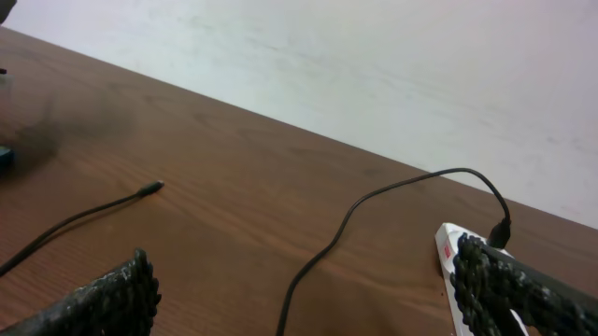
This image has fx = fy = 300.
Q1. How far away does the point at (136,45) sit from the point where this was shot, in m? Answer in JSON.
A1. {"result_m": 0.645}

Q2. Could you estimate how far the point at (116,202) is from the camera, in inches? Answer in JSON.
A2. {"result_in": 13.2}

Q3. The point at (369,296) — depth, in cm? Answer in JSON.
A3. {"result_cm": 30.6}

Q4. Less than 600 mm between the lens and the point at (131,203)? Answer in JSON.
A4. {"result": true}

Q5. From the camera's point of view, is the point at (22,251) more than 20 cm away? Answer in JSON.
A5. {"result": true}

